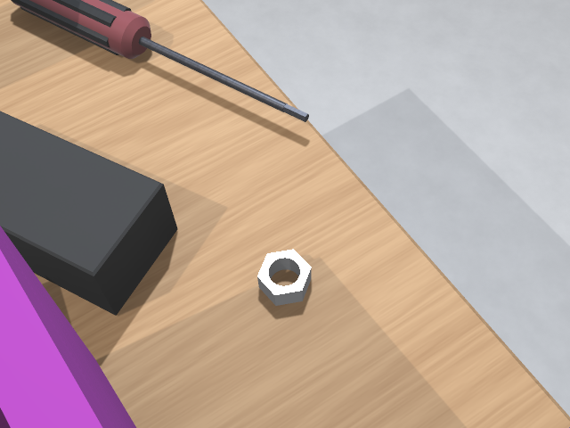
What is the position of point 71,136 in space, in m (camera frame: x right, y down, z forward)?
(-0.086, -0.031, 0.288)

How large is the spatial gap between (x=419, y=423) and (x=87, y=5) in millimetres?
211

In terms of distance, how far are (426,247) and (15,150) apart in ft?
3.150

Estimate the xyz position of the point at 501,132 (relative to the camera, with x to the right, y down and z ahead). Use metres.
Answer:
(0.383, -0.144, 1.268)

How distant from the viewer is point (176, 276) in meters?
0.252

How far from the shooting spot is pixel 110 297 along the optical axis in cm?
23.5

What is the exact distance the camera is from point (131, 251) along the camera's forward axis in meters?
0.236

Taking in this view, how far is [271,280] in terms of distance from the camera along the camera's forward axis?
0.789ft

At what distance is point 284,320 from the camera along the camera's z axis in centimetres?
24.2

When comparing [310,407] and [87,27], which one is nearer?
[310,407]

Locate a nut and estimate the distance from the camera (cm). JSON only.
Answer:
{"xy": [283, 263], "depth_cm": 24.8}

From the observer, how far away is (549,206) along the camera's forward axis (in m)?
1.181

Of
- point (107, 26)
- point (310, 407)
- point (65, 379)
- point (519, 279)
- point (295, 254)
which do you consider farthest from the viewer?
point (519, 279)

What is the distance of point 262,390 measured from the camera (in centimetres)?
22.9

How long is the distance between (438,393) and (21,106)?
0.201 meters

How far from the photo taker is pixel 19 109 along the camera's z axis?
297mm

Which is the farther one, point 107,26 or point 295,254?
point 107,26
